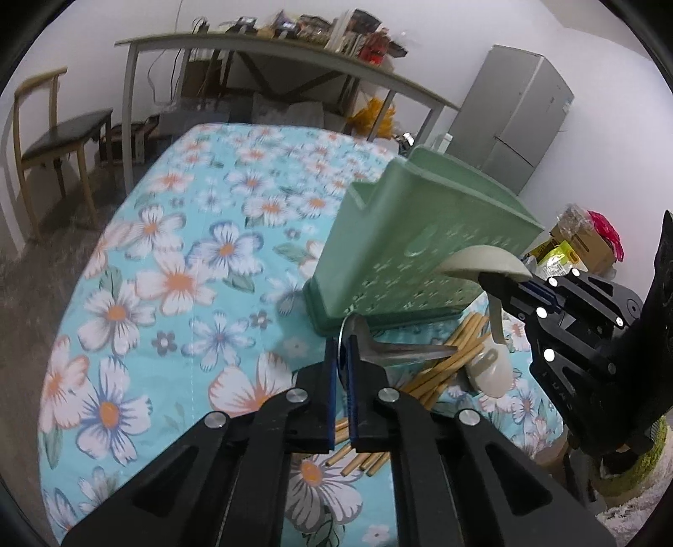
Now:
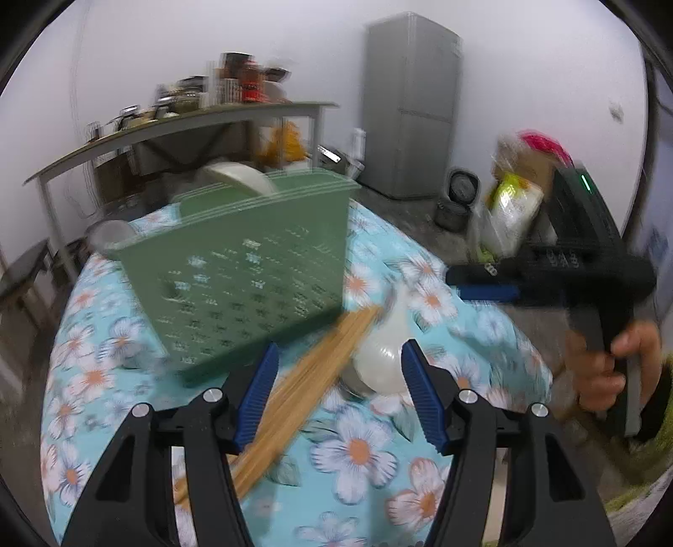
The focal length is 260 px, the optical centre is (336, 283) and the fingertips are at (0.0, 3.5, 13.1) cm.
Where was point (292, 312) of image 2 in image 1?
[445, 299]
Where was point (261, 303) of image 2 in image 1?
[442, 285]
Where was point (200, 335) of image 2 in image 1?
[382, 292]
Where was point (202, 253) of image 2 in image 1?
[461, 228]
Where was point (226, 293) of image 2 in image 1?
[436, 268]
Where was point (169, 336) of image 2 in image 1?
[362, 283]
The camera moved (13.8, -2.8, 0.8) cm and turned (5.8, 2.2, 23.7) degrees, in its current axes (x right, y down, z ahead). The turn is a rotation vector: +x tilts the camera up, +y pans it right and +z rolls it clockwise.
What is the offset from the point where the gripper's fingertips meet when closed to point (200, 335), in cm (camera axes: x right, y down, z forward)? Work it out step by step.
In image 1: (382, 292)
Lens distortion: too large to triangulate
Estimated depth ~ 17.8 cm
Right of the camera ~ -10.6 cm
Down from the camera ~ 4.1 cm
From the fingertips = (right, down, depth) - fingertips = (-10.6, 4.1, 17.8) - (0.0, 3.5, 13.1) = (-10.6, 0.6, 4.7) cm
Would closing now pinch that exact spot? no
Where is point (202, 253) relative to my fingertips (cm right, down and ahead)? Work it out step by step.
In image 1: (461, 228)
Lens distortion: too large to triangulate
Estimated depth ~ 14.7 cm
Right of the camera ~ -8.4 cm
Down from the camera ~ -1.9 cm
From the fingertips = (right, down, depth) - fingertips = (-8.4, -1.9, 14.7) - (0.0, 3.5, 13.1) = (-8.4, -5.4, 1.6) cm
Would closing now pinch that exact spot? no
